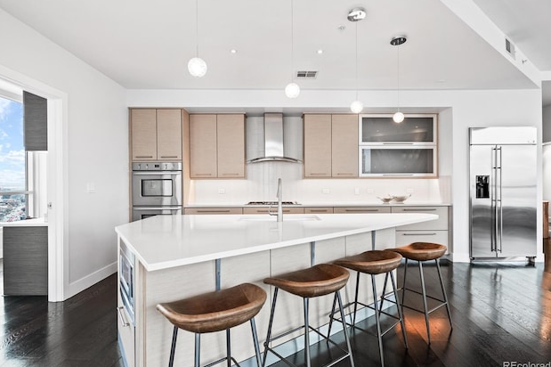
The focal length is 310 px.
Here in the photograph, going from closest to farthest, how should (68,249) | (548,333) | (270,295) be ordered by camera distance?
(270,295)
(548,333)
(68,249)

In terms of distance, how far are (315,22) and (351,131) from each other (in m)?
2.58

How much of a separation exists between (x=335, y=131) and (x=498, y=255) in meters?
3.04

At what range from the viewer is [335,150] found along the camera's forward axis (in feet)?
16.7

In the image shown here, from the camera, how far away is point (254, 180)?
17.8 feet

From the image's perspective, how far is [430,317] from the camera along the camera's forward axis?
274 centimetres

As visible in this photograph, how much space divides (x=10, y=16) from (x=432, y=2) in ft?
11.5

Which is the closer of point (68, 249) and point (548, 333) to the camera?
point (548, 333)

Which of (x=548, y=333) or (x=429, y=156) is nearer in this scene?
(x=548, y=333)

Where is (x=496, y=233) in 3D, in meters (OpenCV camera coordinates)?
(3.25, 0.74, 4.55)

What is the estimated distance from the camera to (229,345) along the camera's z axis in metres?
1.66

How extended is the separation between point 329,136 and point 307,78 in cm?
119

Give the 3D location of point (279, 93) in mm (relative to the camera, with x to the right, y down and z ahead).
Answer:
(54, -1356, 4691)

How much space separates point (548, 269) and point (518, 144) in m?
1.79

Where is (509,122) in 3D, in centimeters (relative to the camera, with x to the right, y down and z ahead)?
(357, -93, 471)

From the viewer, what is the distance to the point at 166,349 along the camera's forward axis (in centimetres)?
168

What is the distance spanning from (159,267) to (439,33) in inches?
124

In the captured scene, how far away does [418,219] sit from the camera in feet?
9.01

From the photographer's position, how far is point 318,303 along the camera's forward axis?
7.71ft

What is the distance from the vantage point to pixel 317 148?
5.08 m

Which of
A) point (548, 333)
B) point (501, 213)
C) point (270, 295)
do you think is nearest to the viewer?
point (270, 295)

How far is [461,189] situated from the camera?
4.70 metres

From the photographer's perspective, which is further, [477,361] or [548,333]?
[548,333]
